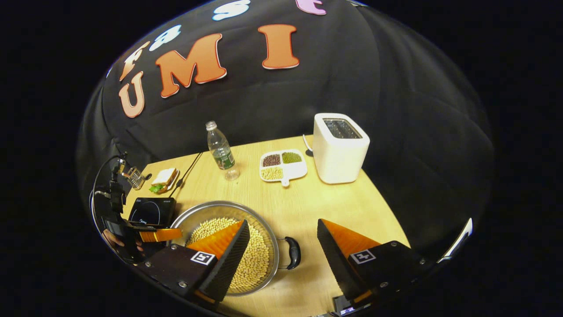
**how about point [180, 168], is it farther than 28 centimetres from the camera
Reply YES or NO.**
YES

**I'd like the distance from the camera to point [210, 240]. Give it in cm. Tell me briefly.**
Relative to the camera, point [210, 240] sits at a depth of 9.4 centimetres.

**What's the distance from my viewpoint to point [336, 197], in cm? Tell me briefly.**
Measured from the camera, point [336, 197] is 33.3 centimetres away.

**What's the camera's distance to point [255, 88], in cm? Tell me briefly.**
From the viewpoint of this photo, point [255, 88] is 46.8 centimetres away.

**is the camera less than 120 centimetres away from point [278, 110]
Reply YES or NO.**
YES

